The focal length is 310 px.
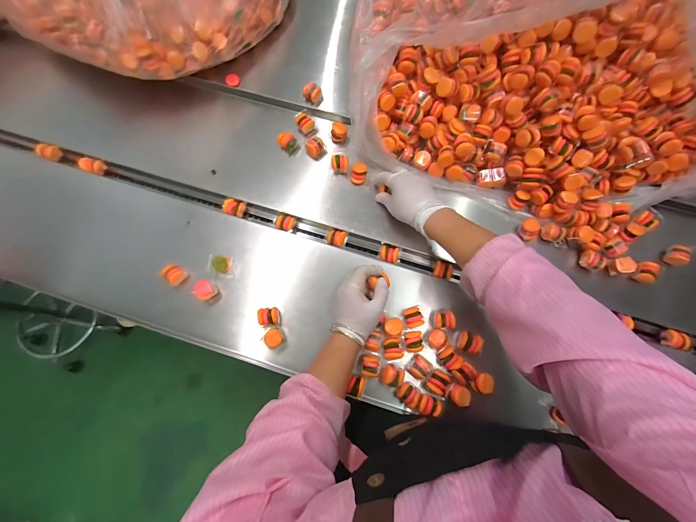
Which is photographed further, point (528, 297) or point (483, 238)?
point (483, 238)

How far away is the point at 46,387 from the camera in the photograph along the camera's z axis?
44.50 inches

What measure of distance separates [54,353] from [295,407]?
4.320ft

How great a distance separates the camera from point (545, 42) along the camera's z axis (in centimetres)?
51.5

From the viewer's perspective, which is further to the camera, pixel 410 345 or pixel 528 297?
pixel 410 345

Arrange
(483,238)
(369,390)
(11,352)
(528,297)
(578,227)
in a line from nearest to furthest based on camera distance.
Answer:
(528,297) < (483,238) < (369,390) < (578,227) < (11,352)

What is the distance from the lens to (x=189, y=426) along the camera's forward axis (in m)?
1.18

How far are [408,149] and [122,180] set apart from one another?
581 mm

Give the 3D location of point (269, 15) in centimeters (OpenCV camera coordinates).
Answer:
(-16.3, -50.7, 63.1)

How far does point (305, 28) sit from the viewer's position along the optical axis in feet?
3.58

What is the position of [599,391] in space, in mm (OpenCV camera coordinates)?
(218, 114, 265)

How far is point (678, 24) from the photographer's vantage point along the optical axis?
0.51 meters

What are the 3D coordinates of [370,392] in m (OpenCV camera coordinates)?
(0.036, 0.212, 0.492)

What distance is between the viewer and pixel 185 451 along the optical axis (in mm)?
1158

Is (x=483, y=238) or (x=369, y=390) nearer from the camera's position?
(x=483, y=238)

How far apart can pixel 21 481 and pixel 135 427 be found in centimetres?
35.0

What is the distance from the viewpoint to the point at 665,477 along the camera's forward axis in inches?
7.67

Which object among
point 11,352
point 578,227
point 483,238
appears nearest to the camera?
point 483,238

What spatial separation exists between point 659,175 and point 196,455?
1.58m

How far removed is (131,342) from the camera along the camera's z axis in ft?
3.99

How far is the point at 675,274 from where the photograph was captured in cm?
66.6

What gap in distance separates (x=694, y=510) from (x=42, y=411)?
65.56 inches

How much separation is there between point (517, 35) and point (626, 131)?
0.849 feet
